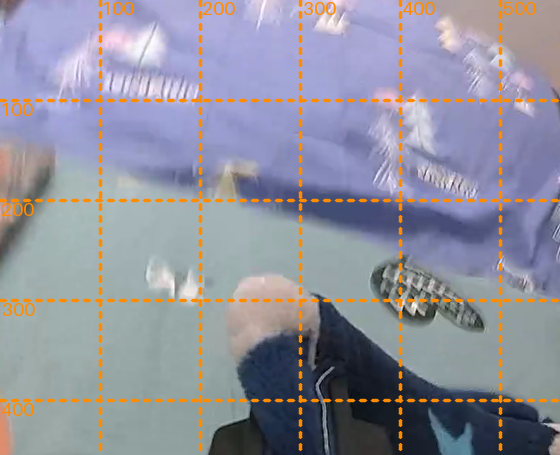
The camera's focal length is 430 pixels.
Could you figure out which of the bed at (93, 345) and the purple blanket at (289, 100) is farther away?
When the bed at (93, 345) and the purple blanket at (289, 100) are compared by camera distance, the farther is the purple blanket.
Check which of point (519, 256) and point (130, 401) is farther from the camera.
Given point (519, 256) and point (130, 401), the farther one from the lens is point (519, 256).
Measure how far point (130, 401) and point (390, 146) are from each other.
Taking depth into account, point (130, 401) and point (390, 146) are 711 millimeters apart.
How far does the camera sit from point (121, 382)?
The distance between the lens and point (121, 382) is 204 millimeters.
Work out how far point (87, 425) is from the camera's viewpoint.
Point (87, 425) is at a depth of 175 millimeters.
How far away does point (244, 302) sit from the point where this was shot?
The estimated depth of point (244, 302) from the camera is 112 millimeters.
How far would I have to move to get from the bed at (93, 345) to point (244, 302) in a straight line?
The actual distance between the bed at (93, 345) and point (244, 302) is close to 153 millimeters.
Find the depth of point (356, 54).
In camera coordinates, point (356, 54) has a depth of 909 millimeters.
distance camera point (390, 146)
Point (390, 146) is at a depth of 799 millimeters.
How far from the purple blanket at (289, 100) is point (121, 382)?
The actual distance between point (121, 382) and the purple blanket at (289, 100) is close to 651 millimeters.
